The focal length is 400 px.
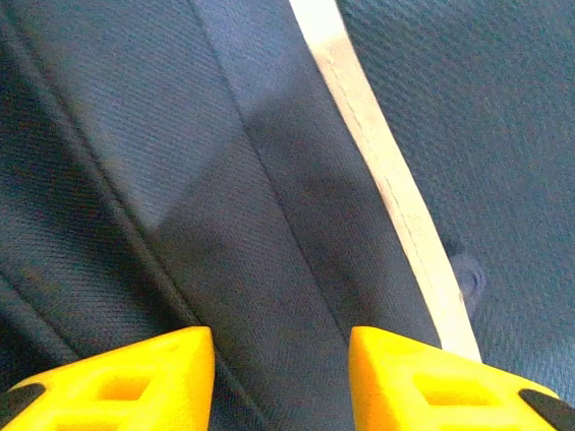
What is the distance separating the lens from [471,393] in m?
0.067

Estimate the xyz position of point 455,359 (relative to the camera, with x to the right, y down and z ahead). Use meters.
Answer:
(0.031, 0.027, 0.073)

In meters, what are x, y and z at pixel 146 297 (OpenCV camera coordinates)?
(-0.037, 0.021, 0.101)

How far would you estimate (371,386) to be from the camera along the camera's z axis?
74 millimetres

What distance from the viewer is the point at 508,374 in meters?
0.068

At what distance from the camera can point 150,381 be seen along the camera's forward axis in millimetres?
67

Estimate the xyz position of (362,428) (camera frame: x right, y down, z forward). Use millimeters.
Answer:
(16, 45, 82)

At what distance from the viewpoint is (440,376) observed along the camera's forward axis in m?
0.069

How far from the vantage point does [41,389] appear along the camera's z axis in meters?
0.061

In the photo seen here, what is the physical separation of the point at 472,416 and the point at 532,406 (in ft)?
0.033

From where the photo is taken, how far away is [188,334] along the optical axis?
8.1 centimetres

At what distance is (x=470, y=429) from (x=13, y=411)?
6.6 cm

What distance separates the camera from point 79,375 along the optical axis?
6.5cm

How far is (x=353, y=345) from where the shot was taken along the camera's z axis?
0.292 ft
